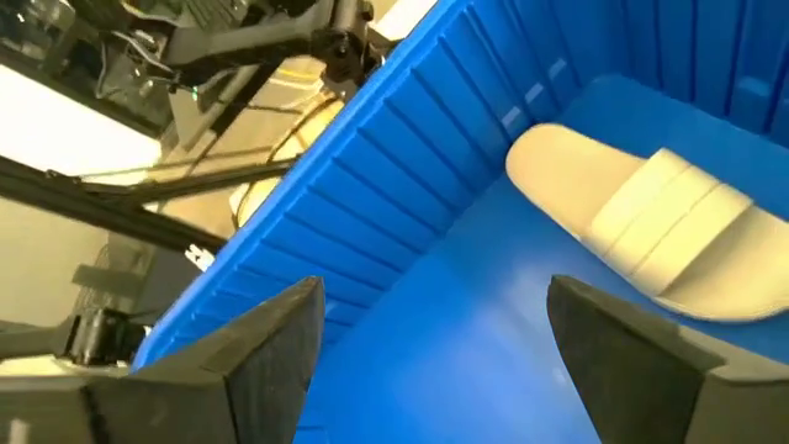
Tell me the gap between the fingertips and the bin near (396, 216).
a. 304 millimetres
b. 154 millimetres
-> a.
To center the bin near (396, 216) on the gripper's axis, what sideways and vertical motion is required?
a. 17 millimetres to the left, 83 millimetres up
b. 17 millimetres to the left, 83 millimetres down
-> b.
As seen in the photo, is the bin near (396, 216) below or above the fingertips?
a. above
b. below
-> a.
